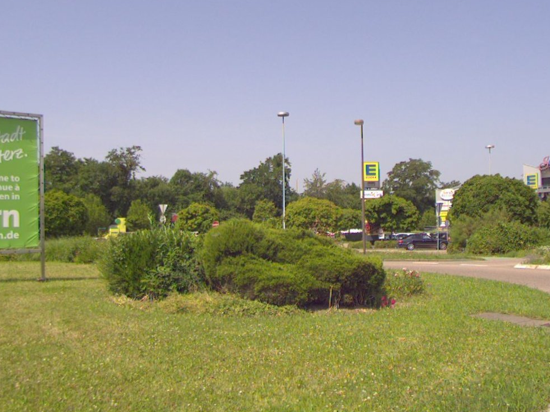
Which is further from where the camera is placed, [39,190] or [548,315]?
[39,190]

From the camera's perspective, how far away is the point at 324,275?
865 cm

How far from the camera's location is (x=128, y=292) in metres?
9.81

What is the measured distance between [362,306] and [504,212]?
32675 millimetres

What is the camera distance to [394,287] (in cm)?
1021

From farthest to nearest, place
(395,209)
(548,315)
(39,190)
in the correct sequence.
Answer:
(395,209) → (39,190) → (548,315)

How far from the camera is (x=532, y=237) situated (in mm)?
35756

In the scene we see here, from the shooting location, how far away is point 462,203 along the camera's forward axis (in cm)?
3965

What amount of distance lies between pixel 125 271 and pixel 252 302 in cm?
280

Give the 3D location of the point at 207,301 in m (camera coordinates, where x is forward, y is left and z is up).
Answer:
(8.29, 1.02, -1.38)

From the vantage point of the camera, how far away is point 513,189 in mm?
38725

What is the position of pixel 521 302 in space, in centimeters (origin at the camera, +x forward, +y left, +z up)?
(917, -411, -155)

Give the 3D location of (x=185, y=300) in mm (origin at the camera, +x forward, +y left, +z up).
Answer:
(8432, 1362, -1381)

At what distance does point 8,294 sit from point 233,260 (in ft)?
11.7

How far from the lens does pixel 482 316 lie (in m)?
7.62

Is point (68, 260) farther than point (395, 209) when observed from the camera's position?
No

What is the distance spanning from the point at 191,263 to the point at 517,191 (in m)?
34.3

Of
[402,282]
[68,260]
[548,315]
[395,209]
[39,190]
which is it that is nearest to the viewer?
[548,315]

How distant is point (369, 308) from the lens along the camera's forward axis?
26.9ft

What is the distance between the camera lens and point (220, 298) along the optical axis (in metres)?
8.34

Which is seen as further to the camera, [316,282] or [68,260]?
[68,260]

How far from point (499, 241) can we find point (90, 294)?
31.5 m

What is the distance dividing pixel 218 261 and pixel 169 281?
115 centimetres
